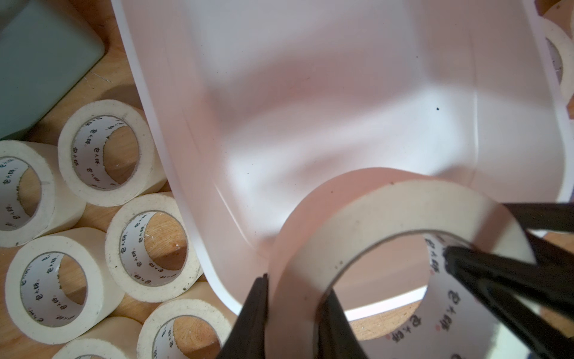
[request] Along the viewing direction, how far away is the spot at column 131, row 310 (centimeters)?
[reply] 26.1 centimeters
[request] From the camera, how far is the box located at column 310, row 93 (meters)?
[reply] 0.253 meters
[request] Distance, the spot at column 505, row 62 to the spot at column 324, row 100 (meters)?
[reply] 0.173 meters
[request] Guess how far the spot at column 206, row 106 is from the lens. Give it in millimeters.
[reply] 255 millimeters
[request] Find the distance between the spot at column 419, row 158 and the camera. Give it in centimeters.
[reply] 24.7 centimeters
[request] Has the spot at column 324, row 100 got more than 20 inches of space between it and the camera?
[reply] no
